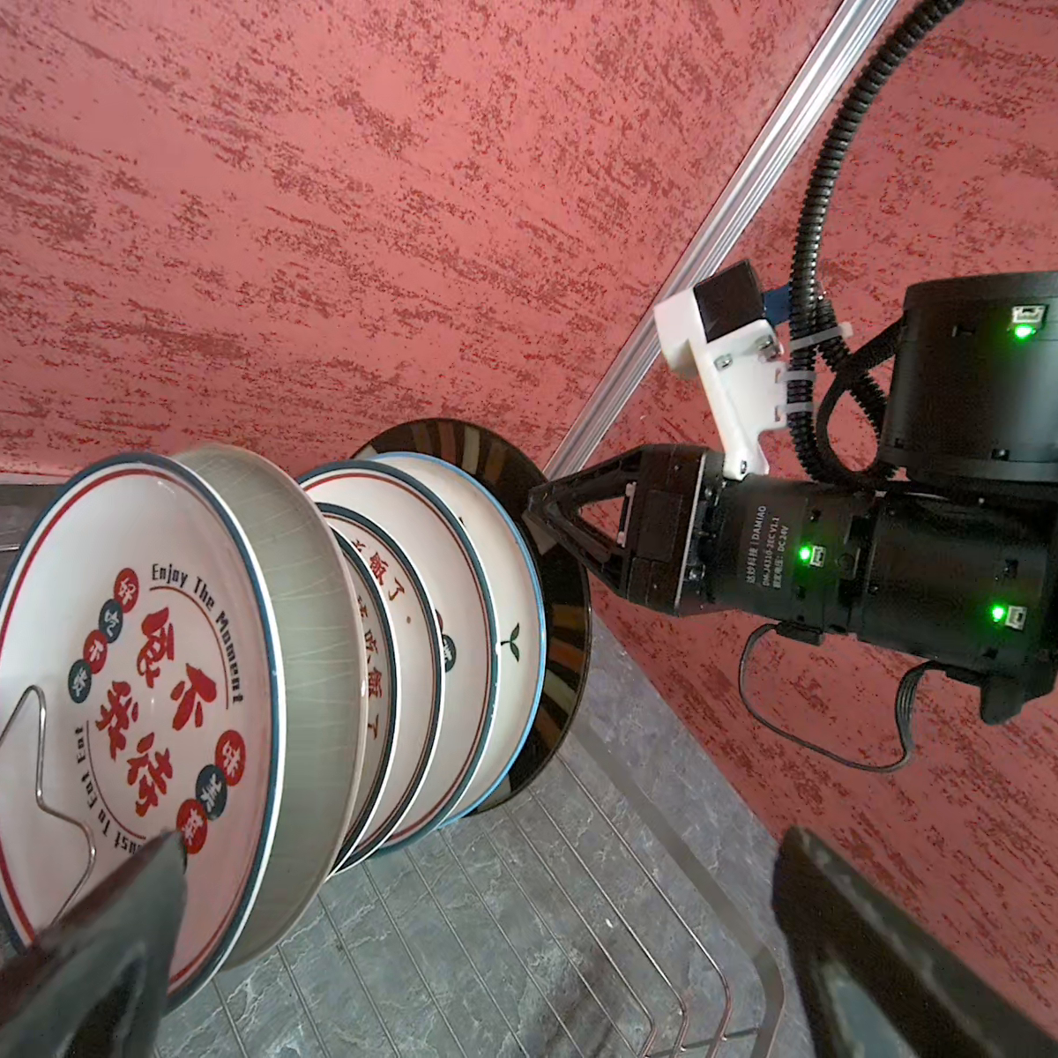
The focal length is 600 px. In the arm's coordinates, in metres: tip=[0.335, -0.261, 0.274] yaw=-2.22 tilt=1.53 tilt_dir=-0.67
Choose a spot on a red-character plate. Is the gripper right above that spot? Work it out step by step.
Red-character plate: at (133, 697)
Where the gripper would land: below the picture
Error right in the picture ≈ -0.080 m
Error up in the picture ≈ 0.132 m
Picture right, in the arm's axes = (cos(yaw), sin(yaw)) = (cos(-2.22), sin(-2.22)) = (-0.605, -0.797)
Picture up, in the arm's axes = (-sin(yaw), cos(yaw)) = (0.797, -0.605)
Move = error right * picture right + error up * picture up = -0.080 * (-0.605, -0.797) + 0.132 * (0.797, -0.605) = (0.154, -0.016) m
Target = tip + move = (0.335, -0.261) + (0.154, -0.016) = (0.489, -0.277) m
Distance to move = sqrt(0.154^2 + (-0.016)^2) = 0.155 m
Lined up (within 0.02 m)? 0.155 >= 0.02, so no
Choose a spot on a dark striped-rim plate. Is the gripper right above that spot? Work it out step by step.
Dark striped-rim plate: at (562, 642)
Where the gripper would land: below the picture
Error right in the picture ≈ 0.098 m
Error up in the picture ≈ 0.191 m
Picture right, in the arm's axes = (cos(yaw), sin(yaw)) = (cos(-2.22), sin(-2.22)) = (-0.605, -0.797)
Picture up, in the arm's axes = (-sin(yaw), cos(yaw)) = (0.797, -0.605)
Move = error right * picture right + error up * picture up = 0.098 * (-0.605, -0.797) + 0.191 * (0.797, -0.605) = (0.093, -0.194) m
Target = tip + move = (0.335, -0.261) + (0.093, -0.194) = (0.428, -0.455) m
Distance to move = sqrt(0.093^2 + (-0.194)^2) = 0.215 m
Lined up (within 0.02 m)? 0.215 >= 0.02, so no
